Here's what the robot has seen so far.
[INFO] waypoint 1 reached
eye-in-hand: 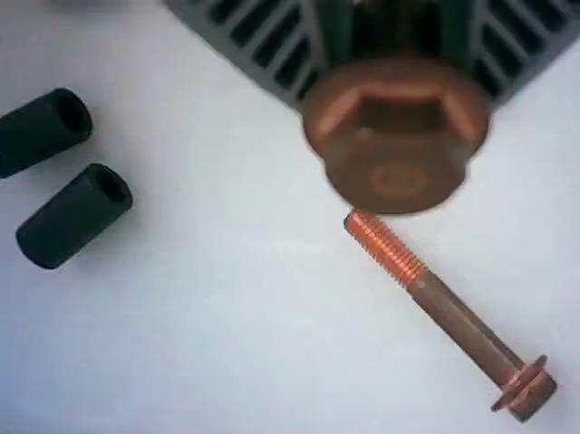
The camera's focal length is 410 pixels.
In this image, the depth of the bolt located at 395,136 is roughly 7 cm.
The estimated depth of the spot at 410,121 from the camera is 7 cm.
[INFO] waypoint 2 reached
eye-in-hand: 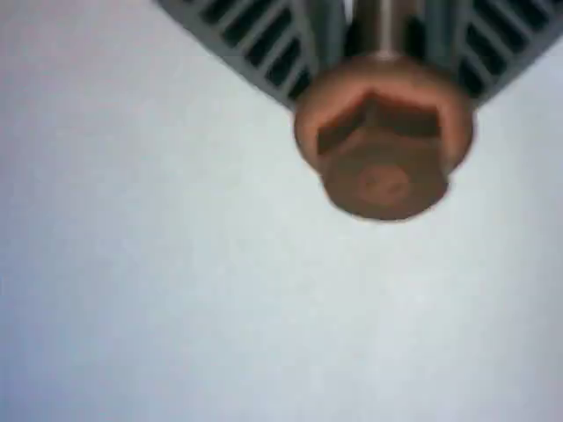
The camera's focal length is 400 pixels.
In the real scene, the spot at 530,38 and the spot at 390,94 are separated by 2 cm, point to point.
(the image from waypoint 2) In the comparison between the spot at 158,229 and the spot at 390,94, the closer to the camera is the spot at 390,94.
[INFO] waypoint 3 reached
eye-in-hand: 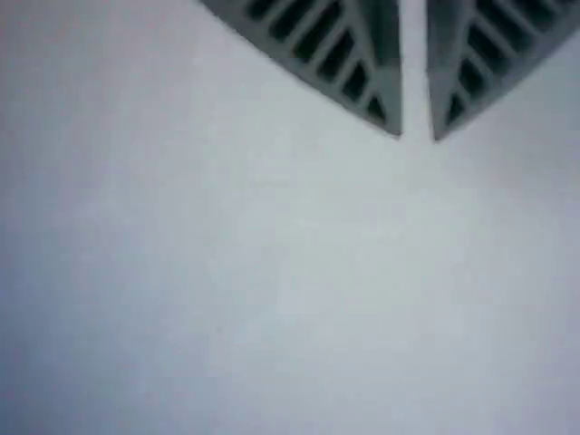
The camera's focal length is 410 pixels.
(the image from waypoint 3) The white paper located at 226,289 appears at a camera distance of 21 cm.
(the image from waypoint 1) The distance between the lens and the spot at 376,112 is 7 cm.
